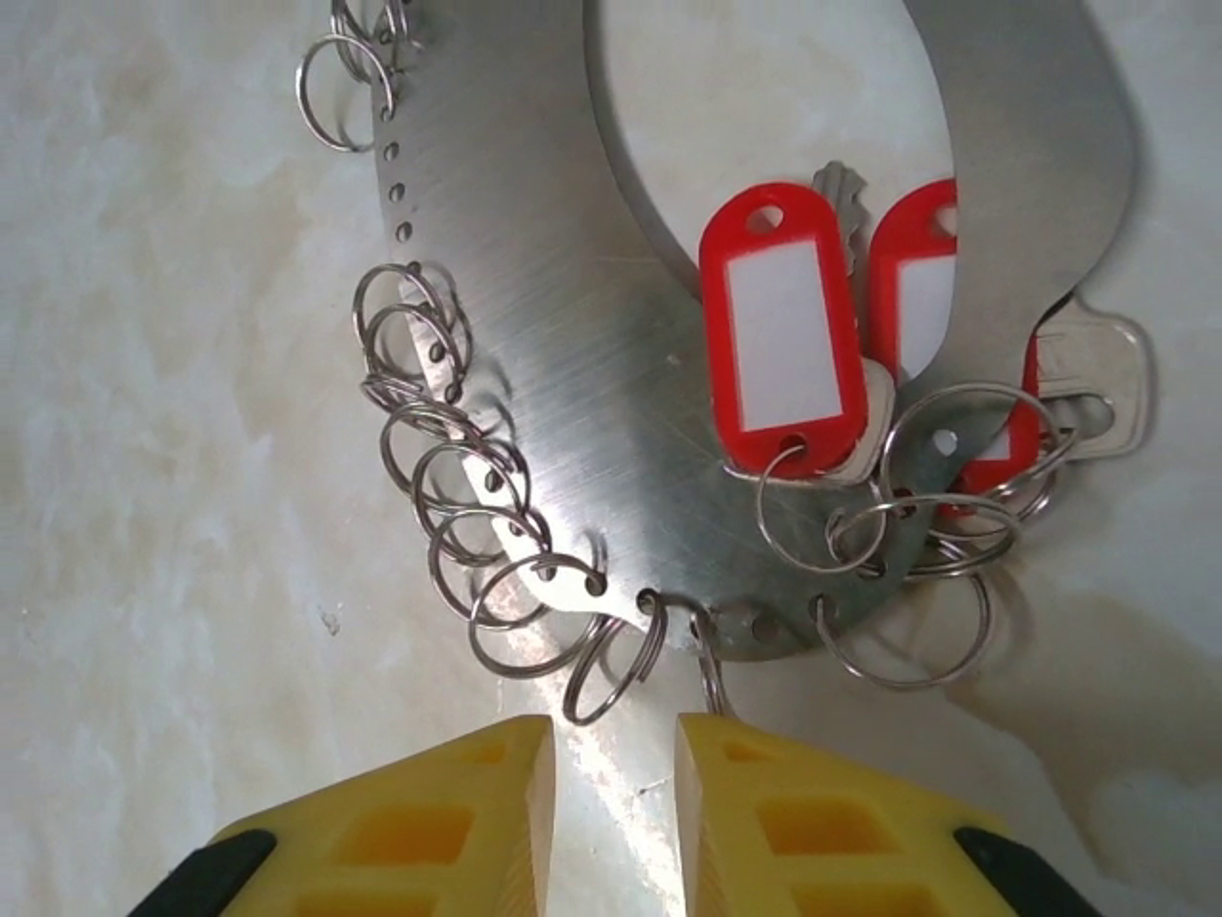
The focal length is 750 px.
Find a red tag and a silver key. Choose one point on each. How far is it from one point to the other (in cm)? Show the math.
Red tag: at (787, 371), depth ≈ 11.0 cm
Silver key: at (1096, 354), depth ≈ 10.1 cm
Difference in the image plane ≈ 4.0 cm
Depth difference = 11.0 − 10.1 = 0.9 cm
Distance = √(difference in the image plane² + depth difference²) = √(4.0² + 0.9²) = 4.1 cm
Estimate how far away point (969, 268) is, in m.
0.108
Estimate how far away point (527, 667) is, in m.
0.131
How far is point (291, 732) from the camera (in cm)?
15.3
